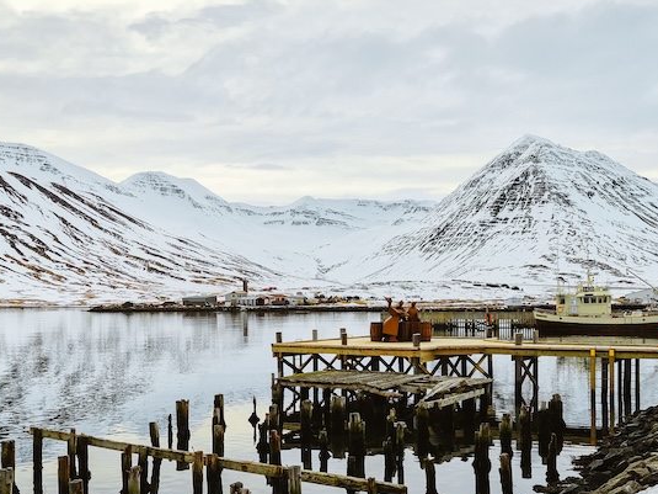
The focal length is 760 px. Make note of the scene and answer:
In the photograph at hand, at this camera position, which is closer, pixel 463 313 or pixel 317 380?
pixel 317 380

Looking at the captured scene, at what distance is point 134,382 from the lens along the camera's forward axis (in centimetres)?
4823

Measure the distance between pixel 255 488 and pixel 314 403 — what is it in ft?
35.4

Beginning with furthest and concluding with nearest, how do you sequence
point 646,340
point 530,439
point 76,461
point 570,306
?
point 570,306, point 646,340, point 530,439, point 76,461

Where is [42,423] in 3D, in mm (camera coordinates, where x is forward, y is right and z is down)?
(33454, -13206, 8135)

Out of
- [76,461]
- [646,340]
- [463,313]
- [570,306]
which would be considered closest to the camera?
[76,461]

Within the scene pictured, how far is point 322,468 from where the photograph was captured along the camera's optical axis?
2732cm

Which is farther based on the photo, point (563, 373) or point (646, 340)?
point (563, 373)

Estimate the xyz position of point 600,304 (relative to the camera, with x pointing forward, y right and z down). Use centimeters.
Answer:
(5402, 1838, 412)

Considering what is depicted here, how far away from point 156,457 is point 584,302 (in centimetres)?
4078

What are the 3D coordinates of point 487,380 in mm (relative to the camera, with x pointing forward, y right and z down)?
(32716, 6640, 5695)

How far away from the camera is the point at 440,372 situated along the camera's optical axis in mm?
39199

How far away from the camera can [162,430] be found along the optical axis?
3297 centimetres

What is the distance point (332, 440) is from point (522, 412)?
7896mm

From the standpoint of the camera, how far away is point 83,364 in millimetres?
58427

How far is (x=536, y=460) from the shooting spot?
28968 mm

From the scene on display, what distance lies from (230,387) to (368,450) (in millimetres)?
17178

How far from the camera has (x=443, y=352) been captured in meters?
35.0

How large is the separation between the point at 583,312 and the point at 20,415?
3748cm

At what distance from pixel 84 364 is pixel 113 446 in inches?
1555

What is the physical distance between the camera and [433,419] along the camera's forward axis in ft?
117

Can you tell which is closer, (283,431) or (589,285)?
(283,431)

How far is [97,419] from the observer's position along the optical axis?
3476cm
